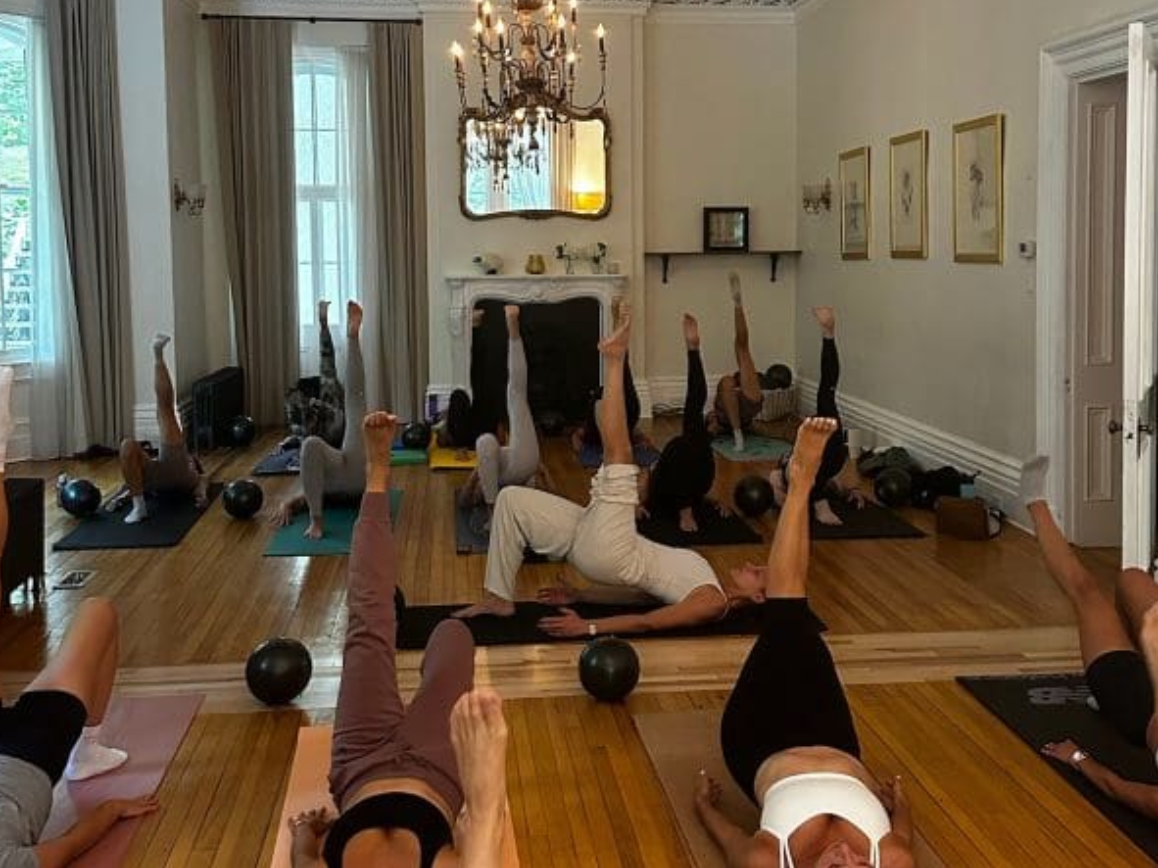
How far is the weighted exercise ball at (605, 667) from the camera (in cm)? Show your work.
Opposite edges: (609, 638), (609, 704)
Actual span ≈ 22.1 cm
Span in the image = 704 − 638 = 66 px
Focal length ≈ 1310 px
Distance = focal length × actual span / span in the image = 1310 × 22.1 / 66 = 438.7 cm
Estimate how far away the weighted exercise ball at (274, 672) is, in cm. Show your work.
Opposite edges: (279, 637), (279, 708)
Actual span ≈ 23.2 cm
Span in the image = 708 − 637 = 71 px
Distance = focal length × actual span / span in the image = 1310 × 23.2 / 71 = 428.1 cm
